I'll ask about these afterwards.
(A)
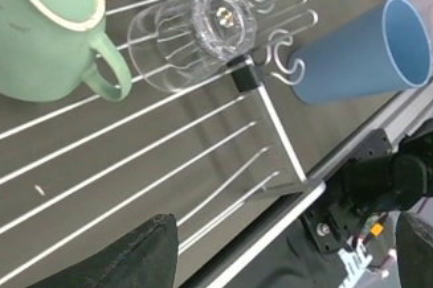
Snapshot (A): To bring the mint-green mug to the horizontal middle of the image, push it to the right.
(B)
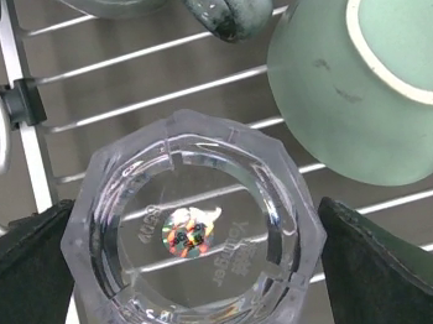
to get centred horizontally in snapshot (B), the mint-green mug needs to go left.
